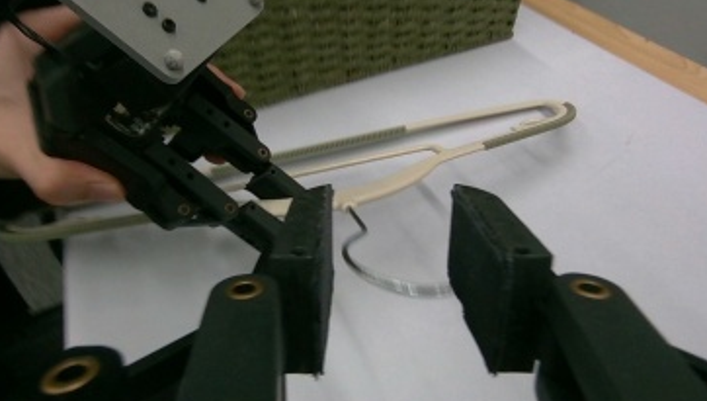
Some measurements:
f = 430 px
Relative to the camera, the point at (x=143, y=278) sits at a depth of 10.1 inches.
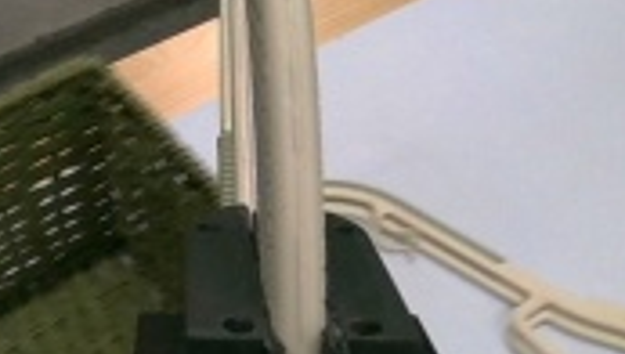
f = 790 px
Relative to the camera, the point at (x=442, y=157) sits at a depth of 19.2 inches.
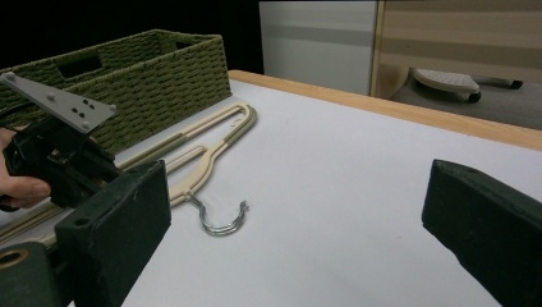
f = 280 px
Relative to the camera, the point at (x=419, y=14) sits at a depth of 48.8 inches.
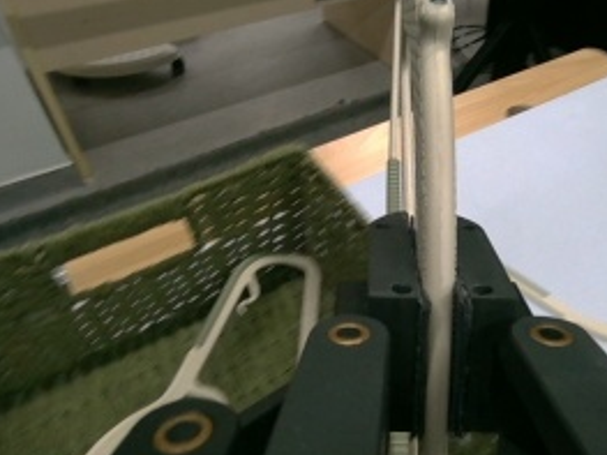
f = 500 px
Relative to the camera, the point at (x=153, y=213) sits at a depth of 12.8 inches.
